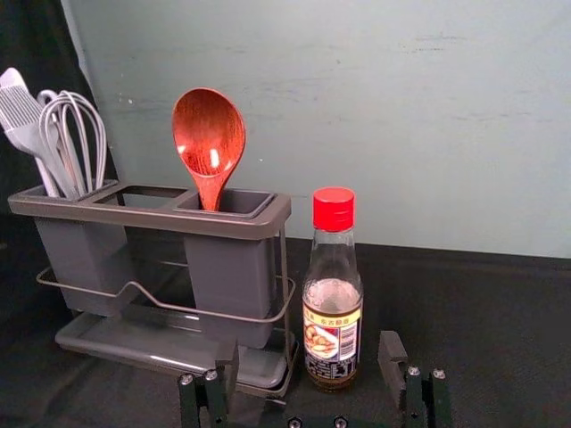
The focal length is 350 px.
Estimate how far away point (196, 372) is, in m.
0.306
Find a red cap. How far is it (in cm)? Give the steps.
Pixel: (334, 202)
Endpoints: (313, 209), (353, 209)
Span in pixels = 353 − 313 = 40 px
Actual span ≈ 2.7 cm
Depth = focal length × actual span / span in pixels = 350 × 2.7 / 40 = 23.6 cm
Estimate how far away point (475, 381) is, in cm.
29.7
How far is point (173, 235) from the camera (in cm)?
56.6
